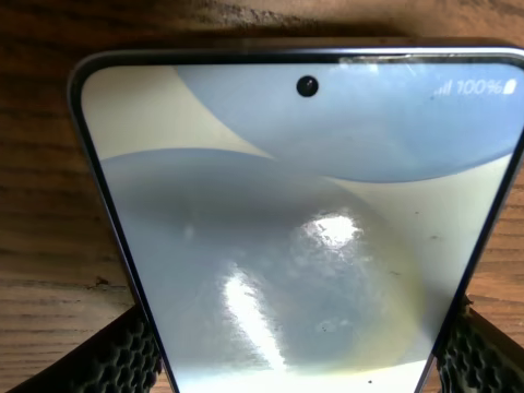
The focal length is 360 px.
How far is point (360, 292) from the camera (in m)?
0.077
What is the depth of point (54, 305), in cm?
8.6
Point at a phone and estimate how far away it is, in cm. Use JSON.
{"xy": [306, 162], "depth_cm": 5.9}
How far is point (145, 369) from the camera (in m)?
0.088
